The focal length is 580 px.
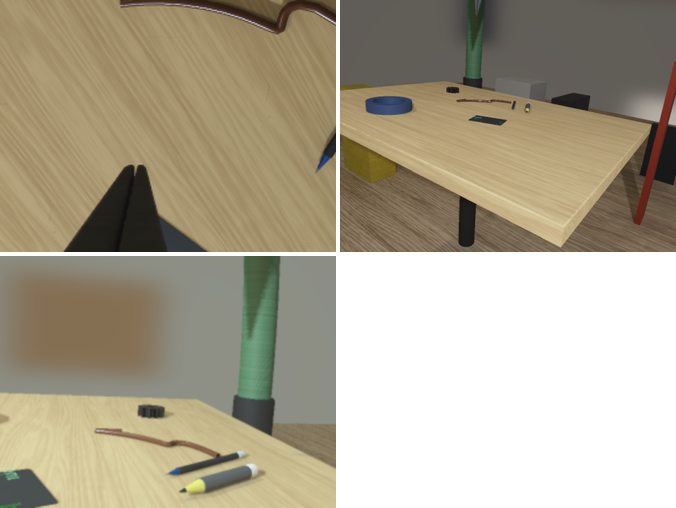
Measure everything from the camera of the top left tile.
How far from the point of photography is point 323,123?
40.4 centimetres

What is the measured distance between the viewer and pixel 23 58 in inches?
16.16

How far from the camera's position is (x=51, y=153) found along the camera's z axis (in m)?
0.44

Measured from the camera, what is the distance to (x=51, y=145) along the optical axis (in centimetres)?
43.5
